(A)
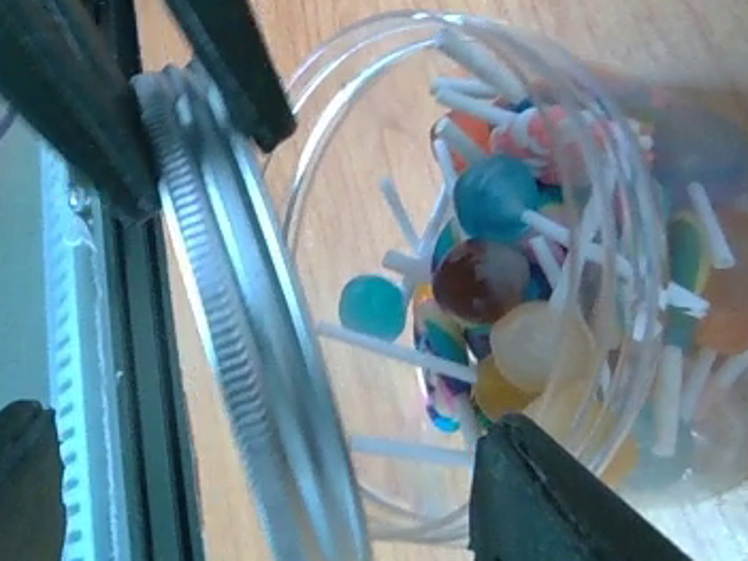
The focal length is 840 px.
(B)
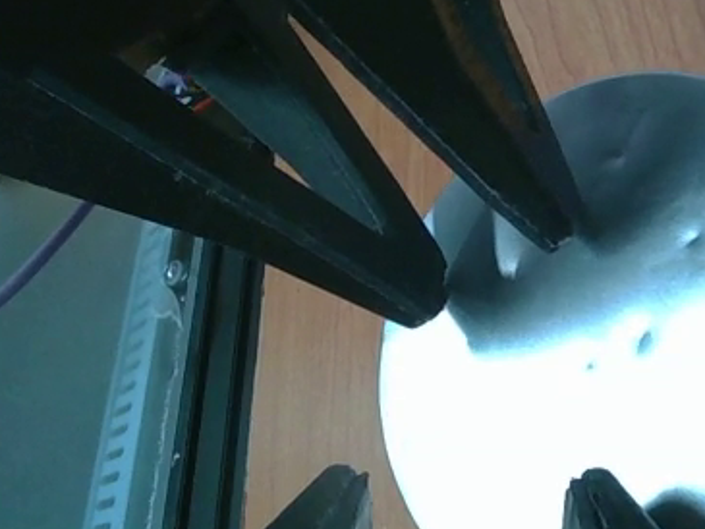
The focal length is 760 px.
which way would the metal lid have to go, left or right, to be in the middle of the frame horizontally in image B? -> left
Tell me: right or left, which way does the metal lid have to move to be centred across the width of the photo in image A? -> right
